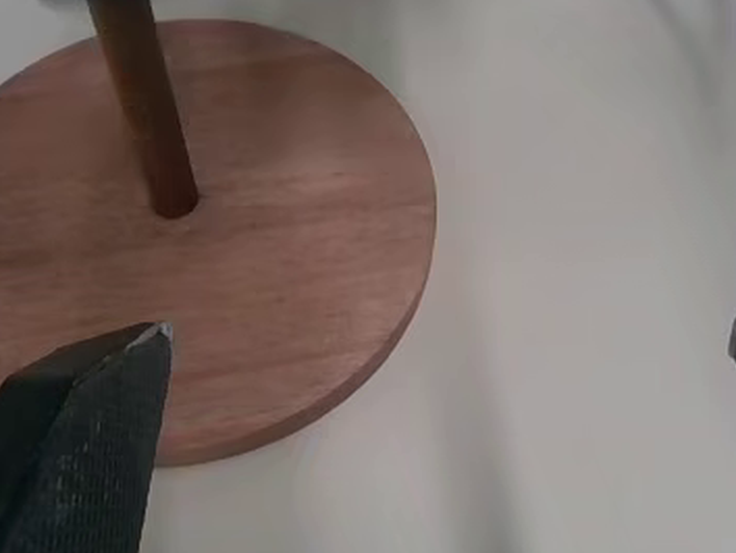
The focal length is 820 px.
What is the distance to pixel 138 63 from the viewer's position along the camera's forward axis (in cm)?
17.6

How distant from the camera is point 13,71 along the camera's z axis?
26.1 cm

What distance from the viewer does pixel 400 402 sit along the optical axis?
0.204m

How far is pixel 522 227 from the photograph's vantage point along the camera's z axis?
0.754 feet

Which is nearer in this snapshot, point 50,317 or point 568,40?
point 50,317

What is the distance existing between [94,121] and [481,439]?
14.2cm

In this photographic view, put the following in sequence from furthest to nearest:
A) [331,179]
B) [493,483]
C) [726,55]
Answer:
[726,55] > [331,179] > [493,483]

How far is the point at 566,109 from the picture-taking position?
0.252 meters

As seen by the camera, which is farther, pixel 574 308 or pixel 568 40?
pixel 568 40

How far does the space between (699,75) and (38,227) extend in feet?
0.670

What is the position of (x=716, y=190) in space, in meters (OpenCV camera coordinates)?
(0.102, -0.025, 0.236)

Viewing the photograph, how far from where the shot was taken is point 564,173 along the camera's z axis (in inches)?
9.41

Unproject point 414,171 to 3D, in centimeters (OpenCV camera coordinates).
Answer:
(1.3, -2.9, 22.9)

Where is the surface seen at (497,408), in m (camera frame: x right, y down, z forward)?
(0.032, 0.033, 0.203)

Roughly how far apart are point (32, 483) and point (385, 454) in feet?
0.452

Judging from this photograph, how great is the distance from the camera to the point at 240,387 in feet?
0.647

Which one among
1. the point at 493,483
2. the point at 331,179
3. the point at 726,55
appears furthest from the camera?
the point at 726,55

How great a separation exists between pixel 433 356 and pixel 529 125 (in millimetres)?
83

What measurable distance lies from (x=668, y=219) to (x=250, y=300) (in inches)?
4.69

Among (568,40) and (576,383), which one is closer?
(576,383)

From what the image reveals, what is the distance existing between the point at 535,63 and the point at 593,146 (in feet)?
0.121

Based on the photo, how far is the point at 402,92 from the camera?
25.5 centimetres

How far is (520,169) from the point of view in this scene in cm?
24.0
